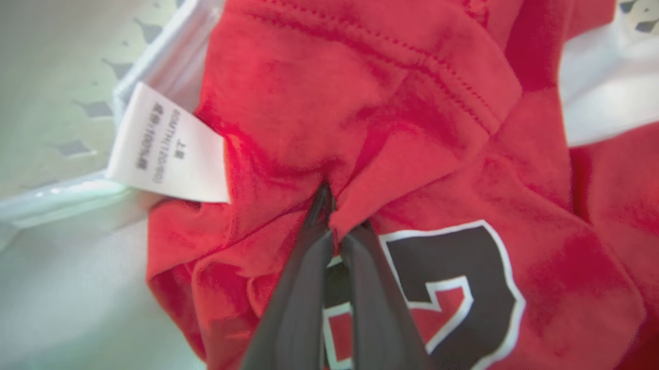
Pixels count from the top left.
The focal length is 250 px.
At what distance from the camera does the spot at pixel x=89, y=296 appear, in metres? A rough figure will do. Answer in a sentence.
The distance between the lens and the spot at pixel x=89, y=296 is 0.10 metres.
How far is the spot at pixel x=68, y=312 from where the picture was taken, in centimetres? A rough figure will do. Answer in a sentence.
The range from the camera to the spot at pixel x=68, y=312 is 9 centimetres.
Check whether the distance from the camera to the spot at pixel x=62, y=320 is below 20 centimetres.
Yes
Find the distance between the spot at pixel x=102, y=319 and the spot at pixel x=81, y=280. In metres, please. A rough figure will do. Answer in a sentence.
distance from the spot at pixel x=102, y=319 to the spot at pixel x=81, y=280 is roughly 0.02 metres
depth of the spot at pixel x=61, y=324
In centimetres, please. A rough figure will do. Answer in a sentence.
From the viewpoint of this photo, the spot at pixel x=61, y=324 is 9 centimetres away.
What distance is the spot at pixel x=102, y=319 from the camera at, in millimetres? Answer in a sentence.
From where the picture was taken, the spot at pixel x=102, y=319 is about 103 millimetres away.
